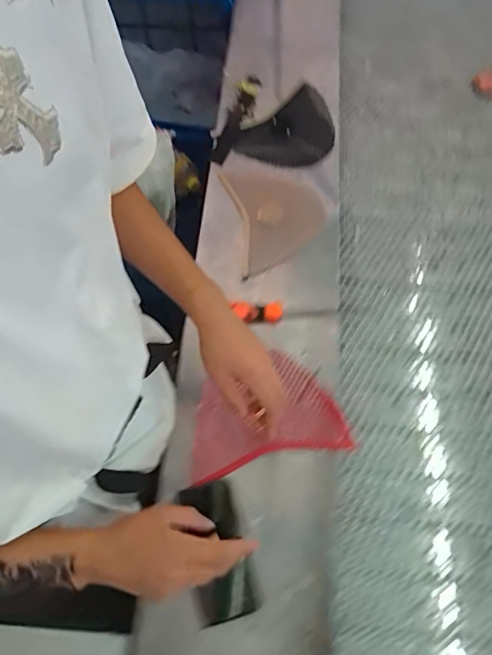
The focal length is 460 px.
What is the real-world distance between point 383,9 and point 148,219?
38.51 inches

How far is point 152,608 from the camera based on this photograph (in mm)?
572

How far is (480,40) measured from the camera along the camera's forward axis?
3.485ft

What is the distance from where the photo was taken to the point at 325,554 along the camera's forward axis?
1.983ft

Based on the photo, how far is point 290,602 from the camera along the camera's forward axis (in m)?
0.569

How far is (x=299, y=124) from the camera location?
0.879 meters

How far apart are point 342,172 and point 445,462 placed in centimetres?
54.9

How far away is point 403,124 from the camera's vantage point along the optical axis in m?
0.940

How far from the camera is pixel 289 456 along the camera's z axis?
0.655m

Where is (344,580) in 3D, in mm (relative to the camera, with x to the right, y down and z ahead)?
(130, 334, 600)

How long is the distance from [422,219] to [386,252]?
4.26 inches

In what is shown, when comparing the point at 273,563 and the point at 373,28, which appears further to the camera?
the point at 373,28

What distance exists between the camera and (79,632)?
0.579m

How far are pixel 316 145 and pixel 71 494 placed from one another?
734 mm

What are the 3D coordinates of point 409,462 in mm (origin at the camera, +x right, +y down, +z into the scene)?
(241, 199, 670)

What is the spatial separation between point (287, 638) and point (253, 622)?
0.045 m

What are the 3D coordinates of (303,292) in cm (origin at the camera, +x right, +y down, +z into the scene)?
(9.7, -5.9, 76.7)

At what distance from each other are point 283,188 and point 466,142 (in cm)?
41.2

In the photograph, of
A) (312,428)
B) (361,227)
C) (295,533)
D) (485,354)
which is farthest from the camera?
(361,227)

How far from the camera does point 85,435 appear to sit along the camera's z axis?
1.273 ft

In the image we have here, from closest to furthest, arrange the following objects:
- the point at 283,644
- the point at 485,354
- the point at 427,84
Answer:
the point at 283,644 → the point at 485,354 → the point at 427,84

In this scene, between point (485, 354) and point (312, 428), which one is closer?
point (312, 428)

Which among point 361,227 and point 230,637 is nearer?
point 230,637
